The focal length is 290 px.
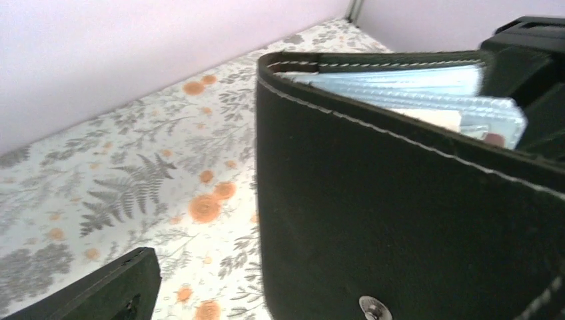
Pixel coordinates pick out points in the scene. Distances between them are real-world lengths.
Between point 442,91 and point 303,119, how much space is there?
50mm

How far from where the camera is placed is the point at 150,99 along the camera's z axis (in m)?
0.54

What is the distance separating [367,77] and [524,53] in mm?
78

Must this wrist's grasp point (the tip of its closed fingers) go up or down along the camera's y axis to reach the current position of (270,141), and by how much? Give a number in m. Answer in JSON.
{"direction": "up", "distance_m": 0.039}

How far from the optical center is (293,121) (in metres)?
0.07

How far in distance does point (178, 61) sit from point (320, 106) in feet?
1.84

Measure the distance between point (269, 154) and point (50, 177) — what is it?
1.592 ft

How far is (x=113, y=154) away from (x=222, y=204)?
0.651 ft

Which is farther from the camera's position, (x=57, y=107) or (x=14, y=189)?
(x=57, y=107)

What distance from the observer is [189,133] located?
507mm

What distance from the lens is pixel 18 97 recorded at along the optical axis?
0.40 meters

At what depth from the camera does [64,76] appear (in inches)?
16.83

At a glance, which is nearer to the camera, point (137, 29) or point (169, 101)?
point (137, 29)

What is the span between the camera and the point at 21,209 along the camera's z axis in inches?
15.41

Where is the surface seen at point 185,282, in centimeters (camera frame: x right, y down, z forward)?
(-12.6, 15.8, 36.8)

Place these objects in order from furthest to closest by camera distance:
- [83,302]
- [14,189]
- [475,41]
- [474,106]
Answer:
[475,41]
[14,189]
[474,106]
[83,302]

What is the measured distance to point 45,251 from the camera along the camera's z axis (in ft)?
1.20

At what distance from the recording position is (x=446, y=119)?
78 millimetres

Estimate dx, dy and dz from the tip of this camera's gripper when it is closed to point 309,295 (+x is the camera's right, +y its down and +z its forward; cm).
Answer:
(0.7, 1.1, 0.0)

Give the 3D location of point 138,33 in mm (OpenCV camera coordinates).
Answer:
(-236, -203, 463)

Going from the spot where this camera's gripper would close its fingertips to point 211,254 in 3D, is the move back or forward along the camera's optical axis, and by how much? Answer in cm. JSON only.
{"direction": "forward", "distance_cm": 29.8}

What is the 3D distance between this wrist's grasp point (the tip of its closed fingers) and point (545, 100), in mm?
109

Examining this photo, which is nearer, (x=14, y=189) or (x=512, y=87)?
(x=512, y=87)

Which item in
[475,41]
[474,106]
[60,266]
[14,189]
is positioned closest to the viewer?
[474,106]

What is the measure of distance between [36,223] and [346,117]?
1.579ft

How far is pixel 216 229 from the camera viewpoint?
415mm

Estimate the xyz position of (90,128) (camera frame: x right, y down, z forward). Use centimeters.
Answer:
(-32.8, -5.2, 48.4)
